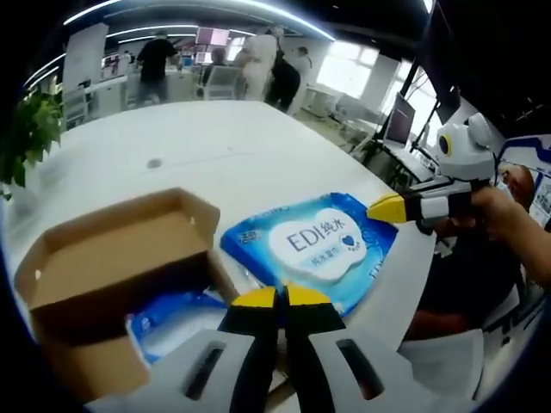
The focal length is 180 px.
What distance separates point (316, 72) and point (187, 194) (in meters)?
5.678

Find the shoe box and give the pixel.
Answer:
(111, 257)

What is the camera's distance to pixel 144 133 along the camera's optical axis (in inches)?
16.99

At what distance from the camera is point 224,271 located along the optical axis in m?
0.149

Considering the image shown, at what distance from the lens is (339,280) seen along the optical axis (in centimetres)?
13.6

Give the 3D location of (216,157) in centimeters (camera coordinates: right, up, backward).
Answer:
(-16.5, 12.0, -42.9)

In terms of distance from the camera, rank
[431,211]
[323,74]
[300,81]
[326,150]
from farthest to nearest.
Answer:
[323,74]
[300,81]
[326,150]
[431,211]

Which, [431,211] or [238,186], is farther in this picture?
[238,186]

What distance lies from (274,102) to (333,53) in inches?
127.90

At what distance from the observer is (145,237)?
0.205 m

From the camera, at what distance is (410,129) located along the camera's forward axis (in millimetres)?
764

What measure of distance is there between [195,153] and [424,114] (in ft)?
14.945

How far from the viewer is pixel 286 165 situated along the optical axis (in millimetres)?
492

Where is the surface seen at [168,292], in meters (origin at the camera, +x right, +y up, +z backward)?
(-0.115, -0.088, -0.142)

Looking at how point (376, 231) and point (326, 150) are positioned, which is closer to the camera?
point (376, 231)

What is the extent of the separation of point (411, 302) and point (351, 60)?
5.441 m

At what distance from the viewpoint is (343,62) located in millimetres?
3648

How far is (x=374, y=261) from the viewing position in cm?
16.0
